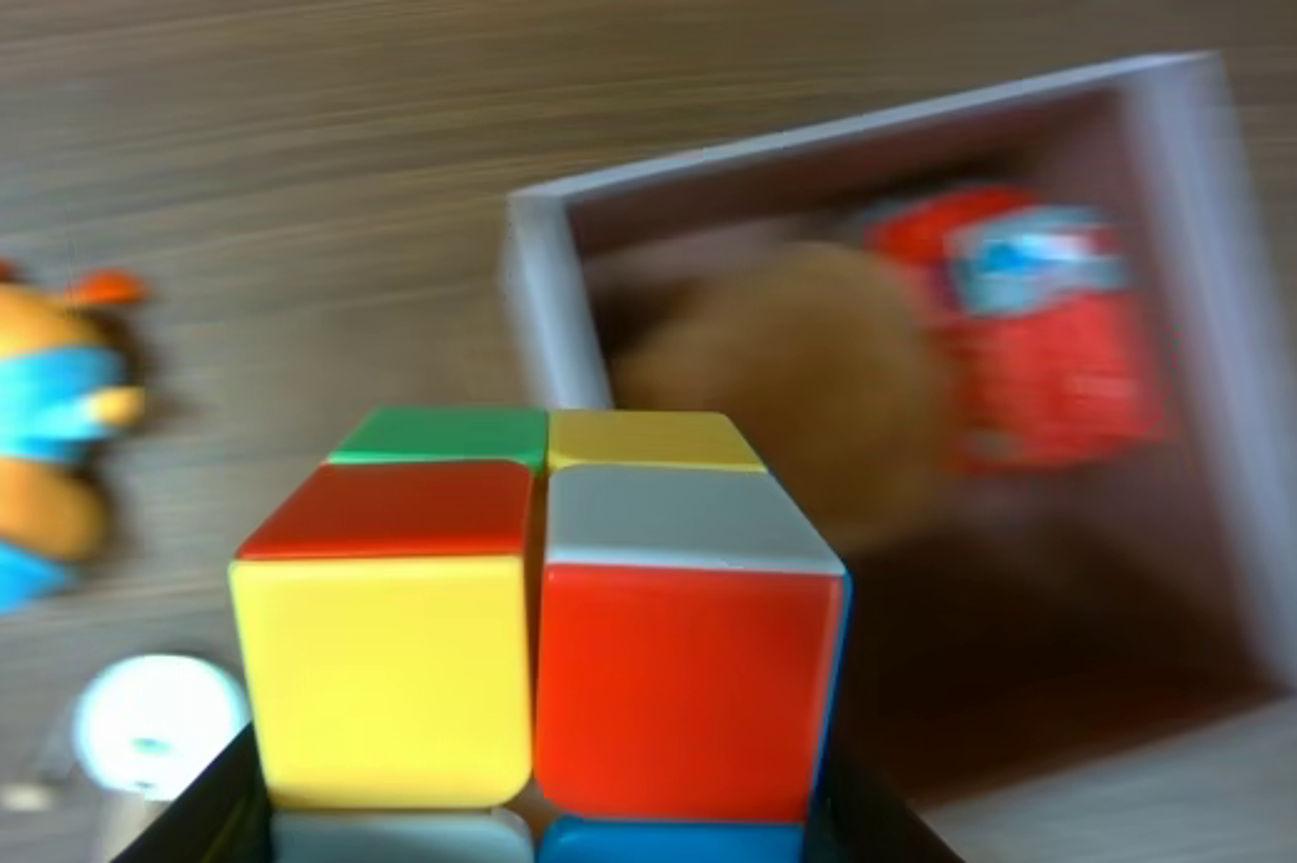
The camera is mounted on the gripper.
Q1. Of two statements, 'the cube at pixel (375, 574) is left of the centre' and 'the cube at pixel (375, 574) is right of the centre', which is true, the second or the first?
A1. The first.

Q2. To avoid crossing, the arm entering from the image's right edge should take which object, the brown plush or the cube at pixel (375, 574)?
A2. The brown plush.

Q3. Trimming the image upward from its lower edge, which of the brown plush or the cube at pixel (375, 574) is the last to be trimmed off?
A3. The brown plush.

